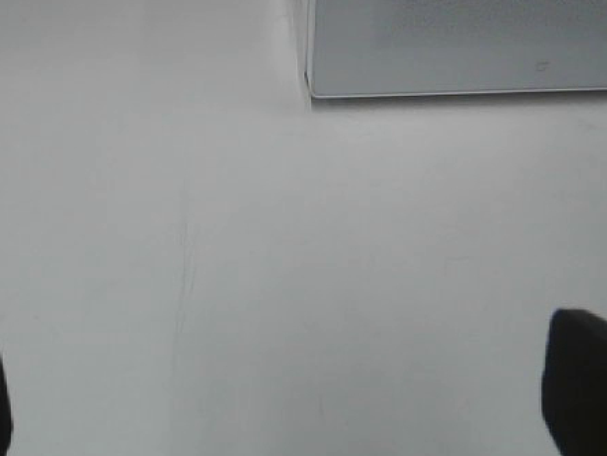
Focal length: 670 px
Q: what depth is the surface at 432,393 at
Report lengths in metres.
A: 0.393
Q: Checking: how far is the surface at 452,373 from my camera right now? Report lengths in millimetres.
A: 402
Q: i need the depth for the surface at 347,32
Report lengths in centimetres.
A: 49.0
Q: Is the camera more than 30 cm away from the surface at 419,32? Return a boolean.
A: True
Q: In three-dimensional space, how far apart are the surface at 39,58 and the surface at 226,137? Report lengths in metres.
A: 0.203
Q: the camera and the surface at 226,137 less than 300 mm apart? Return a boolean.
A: False
